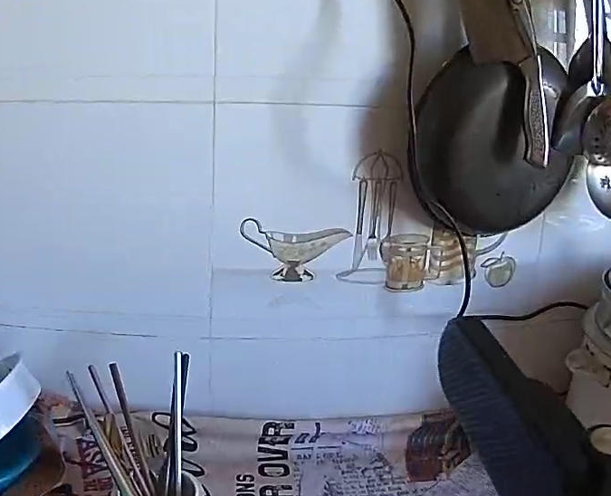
How far is pixel (196,493) from where the picture was taken? Use inches. Approximately 20.7 inches.
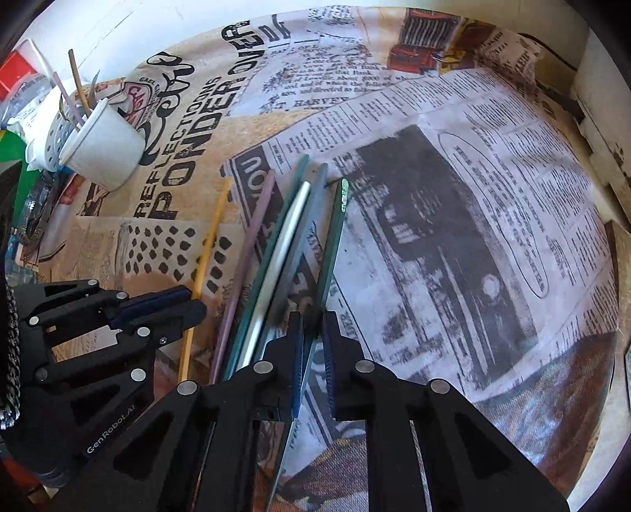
How far is pixel (517,283) from where the picture was taken? Use inches. Approximately 4.1 inches.
